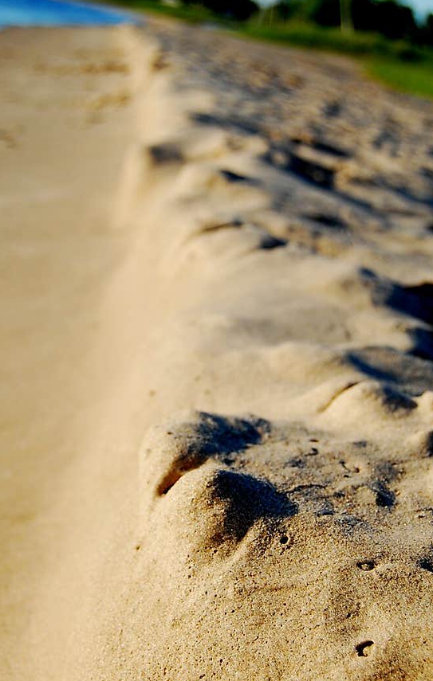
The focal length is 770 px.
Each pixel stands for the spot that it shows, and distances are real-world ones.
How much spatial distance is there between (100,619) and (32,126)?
4.28m

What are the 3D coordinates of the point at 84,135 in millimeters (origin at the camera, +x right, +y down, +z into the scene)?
(-795, -1234, 4686)

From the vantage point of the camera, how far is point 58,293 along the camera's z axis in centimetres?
254

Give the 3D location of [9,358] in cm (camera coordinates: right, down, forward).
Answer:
(-58, 5, 214)

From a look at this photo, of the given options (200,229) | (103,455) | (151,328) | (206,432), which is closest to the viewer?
(206,432)

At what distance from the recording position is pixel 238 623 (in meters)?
0.99

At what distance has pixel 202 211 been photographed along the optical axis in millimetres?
2578

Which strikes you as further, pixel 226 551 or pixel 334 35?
pixel 334 35

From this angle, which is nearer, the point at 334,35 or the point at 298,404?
the point at 298,404

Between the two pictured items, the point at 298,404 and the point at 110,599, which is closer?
the point at 110,599

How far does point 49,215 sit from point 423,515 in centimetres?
243

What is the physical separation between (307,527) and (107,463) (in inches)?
21.8

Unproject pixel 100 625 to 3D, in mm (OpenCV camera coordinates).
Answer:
(-170, 421, 1100)

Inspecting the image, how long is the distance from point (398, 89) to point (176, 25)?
42.7 feet

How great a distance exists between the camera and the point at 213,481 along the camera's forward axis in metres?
1.13

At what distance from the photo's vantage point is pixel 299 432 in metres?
1.38

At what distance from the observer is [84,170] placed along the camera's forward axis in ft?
12.8

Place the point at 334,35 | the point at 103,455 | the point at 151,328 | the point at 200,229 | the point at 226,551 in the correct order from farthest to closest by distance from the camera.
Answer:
the point at 334,35, the point at 200,229, the point at 151,328, the point at 103,455, the point at 226,551

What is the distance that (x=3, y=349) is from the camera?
2189 mm

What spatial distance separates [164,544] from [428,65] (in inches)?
709

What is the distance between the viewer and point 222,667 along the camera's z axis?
0.95 metres

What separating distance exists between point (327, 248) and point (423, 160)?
8.09 ft

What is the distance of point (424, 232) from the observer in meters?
2.99
